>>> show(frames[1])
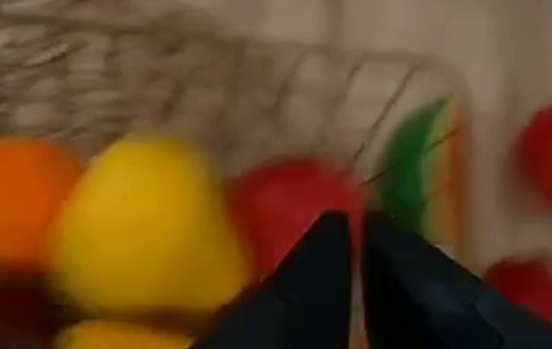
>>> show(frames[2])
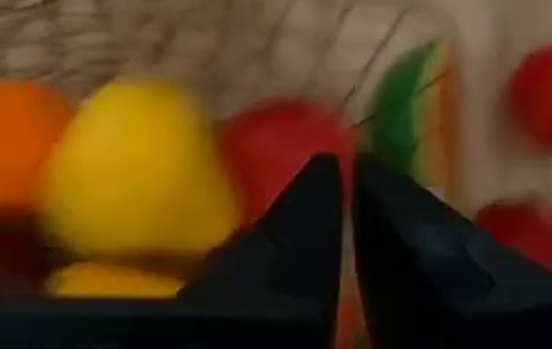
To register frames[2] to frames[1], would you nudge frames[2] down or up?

down

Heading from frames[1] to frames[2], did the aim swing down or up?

down

